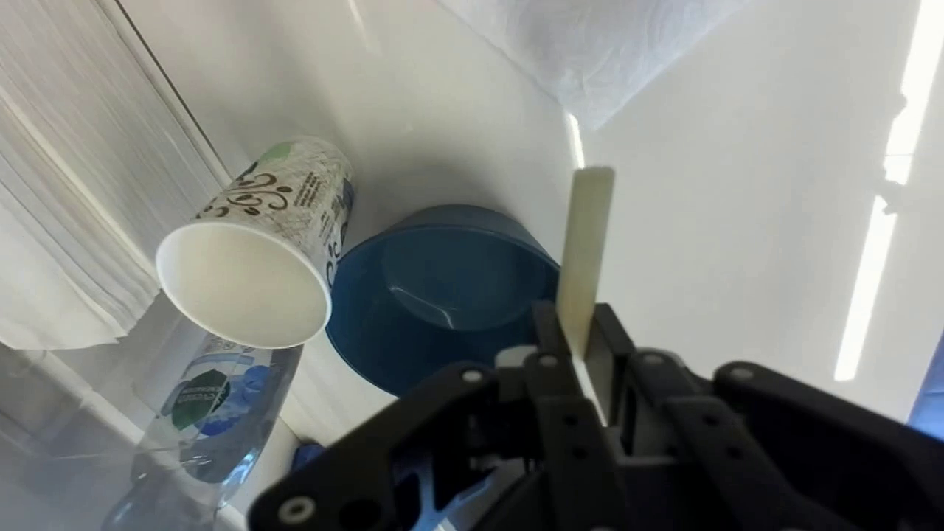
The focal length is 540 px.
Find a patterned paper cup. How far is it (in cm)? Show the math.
Pixel: (247, 262)
Endpoints: (197, 323), (352, 191)
Size in pixels = √((352 − 197)² + (323 − 191)²) = 204 px
True size ≈ 11.9 cm
Depth = focal length × true size ÷ size in pixels = 540 × 11.9 ÷ 204 = 31.5 cm
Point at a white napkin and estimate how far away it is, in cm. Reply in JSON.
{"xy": [591, 46], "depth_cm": 29.5}
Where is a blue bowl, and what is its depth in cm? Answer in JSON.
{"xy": [440, 282], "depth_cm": 41.8}
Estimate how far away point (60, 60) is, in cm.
27.4
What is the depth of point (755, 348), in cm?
43.7
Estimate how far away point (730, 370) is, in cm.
12.3
